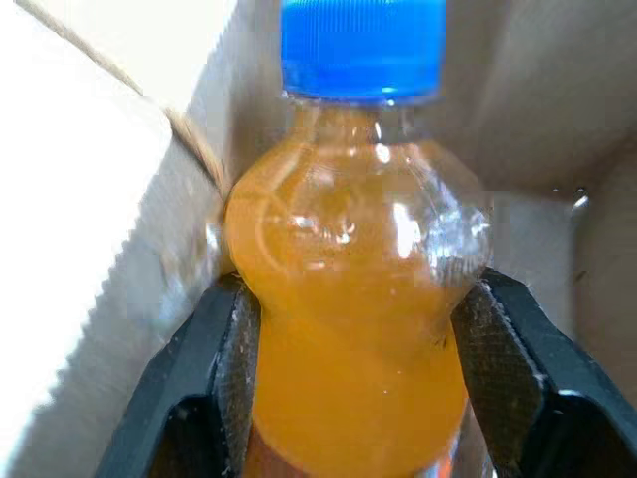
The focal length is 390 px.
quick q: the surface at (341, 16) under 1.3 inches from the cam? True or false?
False
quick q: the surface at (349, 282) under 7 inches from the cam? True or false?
True
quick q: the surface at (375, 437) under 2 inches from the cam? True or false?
False
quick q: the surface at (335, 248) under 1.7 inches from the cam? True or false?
False
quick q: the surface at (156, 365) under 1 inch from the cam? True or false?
False
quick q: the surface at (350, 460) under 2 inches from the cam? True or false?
False
